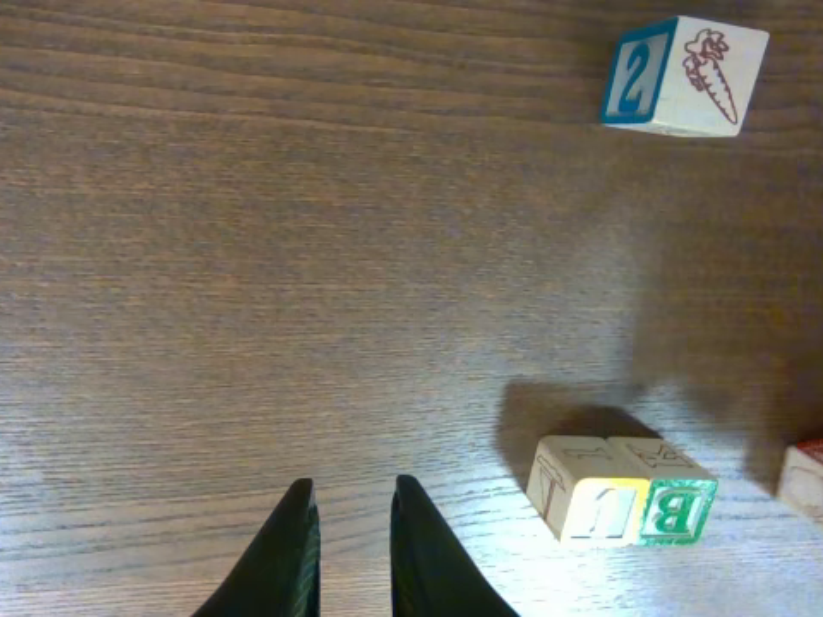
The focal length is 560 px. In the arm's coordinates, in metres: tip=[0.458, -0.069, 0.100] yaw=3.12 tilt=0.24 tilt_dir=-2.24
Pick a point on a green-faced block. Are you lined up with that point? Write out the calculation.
Green-faced block: at (684, 485)
Going straight down, the gripper lands at: (314, 323)
Gap right in the image ≈ 0.136 m
Gap up in the image ≈ -0.059 m
Image right, in the arm's axes = (cos(yaw), sin(yaw)) = (cos(3.12), sin(3.12)) = (-1.000, 0.022)
Image up, in the arm's axes = (-sin(yaw), cos(yaw)) = (-0.022, -1.000)
Move = gap right × image right + gap up × image up = 0.136 × (-1.000, 0.022) + (-0.059) × (-0.022, -1.000) = (-0.135, 0.062) m
Target = tip + move = (0.458, -0.069) + (-0.135, 0.062) = (0.323, -0.007) m
Distance to move = √((-0.135)² + 0.062²) = 0.149 m
Lined up (within 0.02 m)? 0.149 ≥ 0.02, so no
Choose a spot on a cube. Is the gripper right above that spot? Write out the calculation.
Cube: at (688, 60)
Going straight down, the gripper lands at: (314, 323)
Gap right in the image ≈ 0.107 m
Gap up in the image ≈ 0.086 m
Image right, in the arm's axes = (cos(yaw), sin(yaw)) = (cos(3.12), sin(3.12)) = (-1.000, 0.022)
Image up, in the arm's axes = (-sin(yaw), cos(yaw)) = (-0.022, -1.000)
Move = gap right × image right + gap up × image up = 0.107 × (-1.000, 0.022) + 0.086 × (-0.022, -1.000) = (-0.109, -0.084) m
Target = tip + move = (0.458, -0.069) + (-0.109, -0.084) = (0.349, -0.153) m
Distance to move = √((-0.109)² + (-0.084)²) = 0.138 m
Lined up (within 0.02 m)? 0.138 ≥ 0.02, so no
